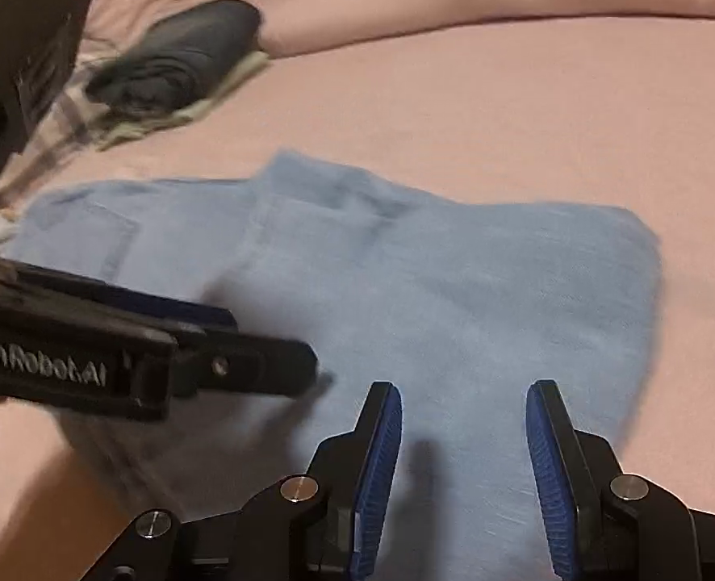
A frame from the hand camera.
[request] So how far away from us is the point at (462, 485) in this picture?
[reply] 139 millimeters from the camera.
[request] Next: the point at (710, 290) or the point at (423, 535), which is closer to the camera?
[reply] The point at (423, 535), by the look of it.
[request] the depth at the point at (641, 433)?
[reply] It's roughly 137 millimeters from the lens.
